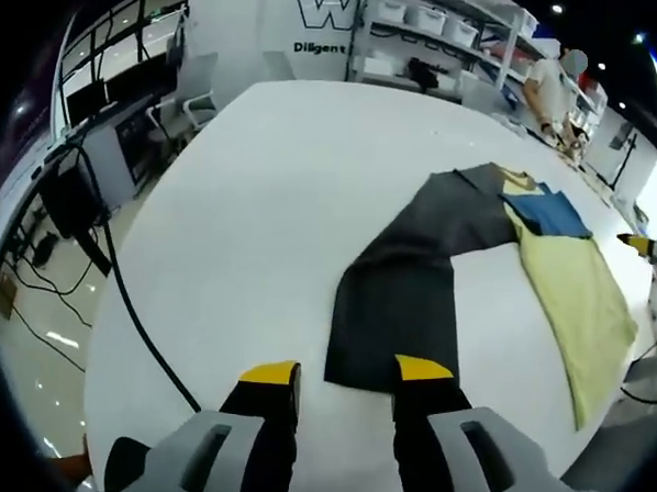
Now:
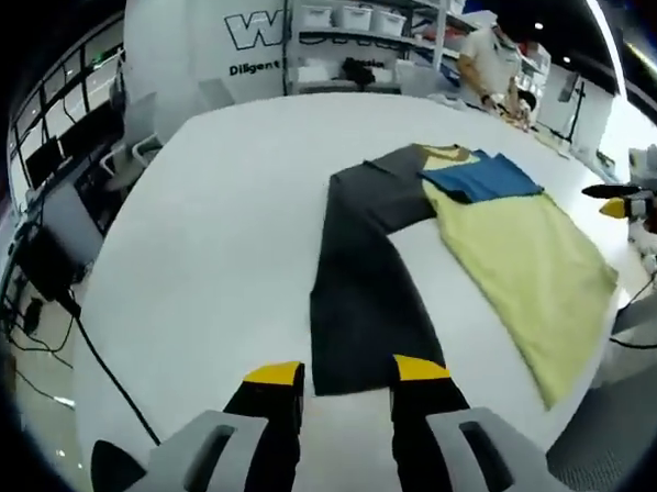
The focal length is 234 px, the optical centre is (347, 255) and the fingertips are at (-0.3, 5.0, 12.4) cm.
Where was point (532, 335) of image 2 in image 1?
[576, 362]
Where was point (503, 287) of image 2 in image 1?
[562, 316]
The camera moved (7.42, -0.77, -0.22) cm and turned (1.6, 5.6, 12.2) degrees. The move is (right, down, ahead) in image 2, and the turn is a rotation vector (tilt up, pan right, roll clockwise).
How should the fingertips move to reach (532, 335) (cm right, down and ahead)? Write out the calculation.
Same point in image 1: (576, 362)
Lens distortion: too large to triangulate
Estimated depth ≈ 15.1 cm
Right of the camera ≈ 16.7 cm
Down from the camera ≈ 7.2 cm
From the fingertips = (right, down, depth) - fingertips = (16.7, 7.2, 15.1) - (-0.3, 5.0, 12.4) = (17.0, 2.2, 2.7) cm
If I closed now, would that point be between the fingertips? no
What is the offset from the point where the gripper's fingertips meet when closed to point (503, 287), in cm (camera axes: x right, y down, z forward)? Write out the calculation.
Same point in image 1: (562, 316)
Lens distortion: too large to triangulate
Estimated depth ≈ 18.7 cm
Right of the camera ≈ 15.1 cm
Down from the camera ≈ 3.0 cm
From the fingertips = (right, down, depth) - fingertips = (15.1, 3.0, 18.7) - (-0.3, 5.0, 12.4) = (15.4, -2.0, 6.3) cm
If I closed now, would that point be between the fingertips? no
